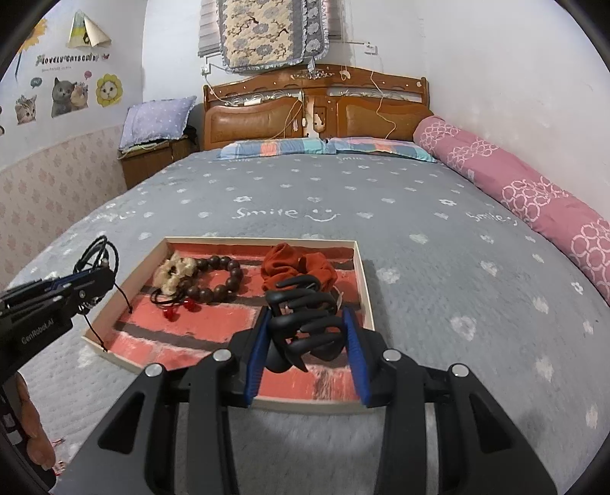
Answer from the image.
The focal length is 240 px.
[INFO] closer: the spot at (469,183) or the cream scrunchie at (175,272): the cream scrunchie at (175,272)
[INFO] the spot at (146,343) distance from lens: 218 millimetres
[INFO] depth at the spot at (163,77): 1399 millimetres
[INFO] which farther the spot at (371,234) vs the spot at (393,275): the spot at (371,234)
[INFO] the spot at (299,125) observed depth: 1512 millimetres
